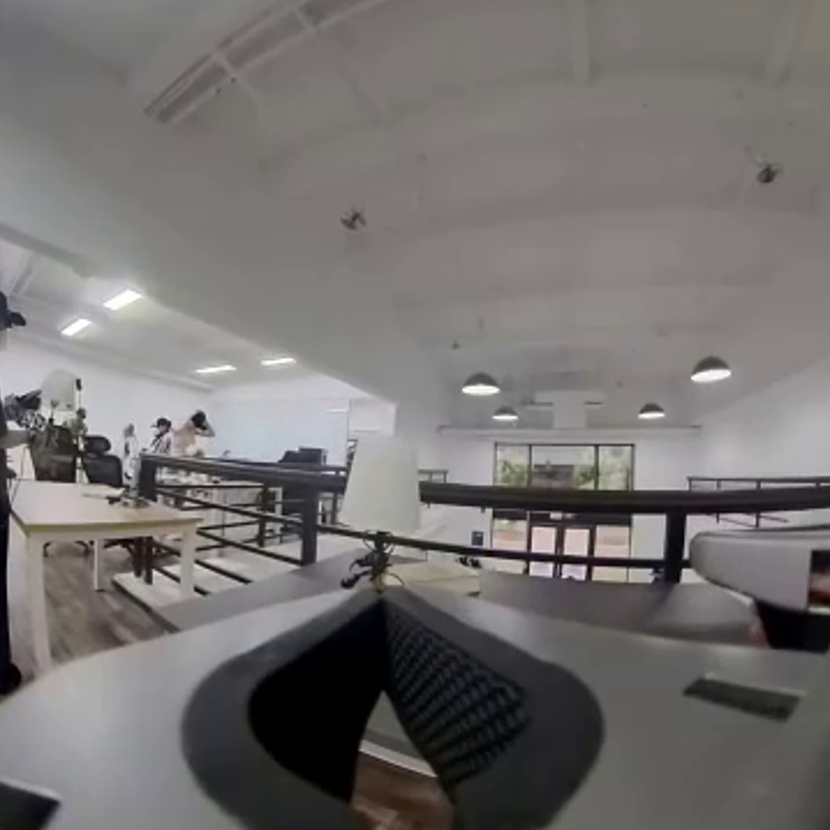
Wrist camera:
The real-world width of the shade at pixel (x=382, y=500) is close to 4.9in.
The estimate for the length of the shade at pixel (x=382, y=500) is 6.9in.
